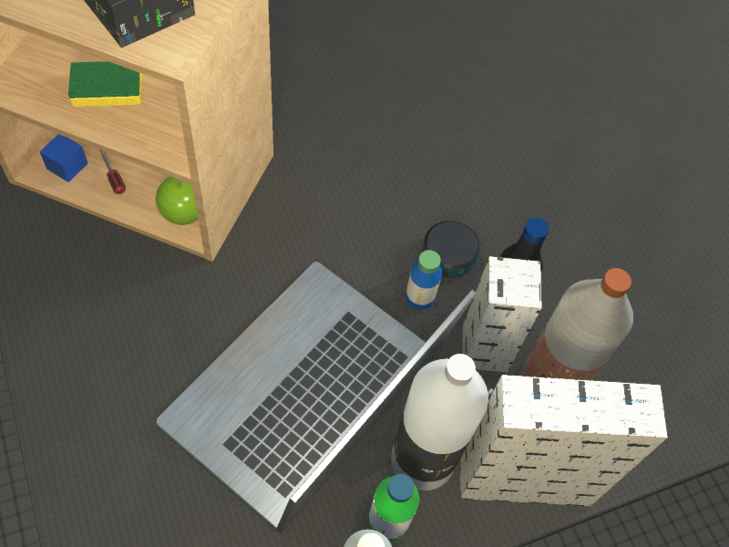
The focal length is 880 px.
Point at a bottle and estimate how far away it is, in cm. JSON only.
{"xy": [583, 329], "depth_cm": 102.9}
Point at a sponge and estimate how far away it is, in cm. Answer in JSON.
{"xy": [103, 85], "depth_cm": 117.8}
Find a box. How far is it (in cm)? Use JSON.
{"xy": [559, 439], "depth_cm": 95.0}
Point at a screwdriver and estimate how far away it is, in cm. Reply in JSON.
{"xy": [114, 177], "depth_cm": 134.4}
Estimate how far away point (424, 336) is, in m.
1.281
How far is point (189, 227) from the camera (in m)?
1.330
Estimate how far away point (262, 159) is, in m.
1.373
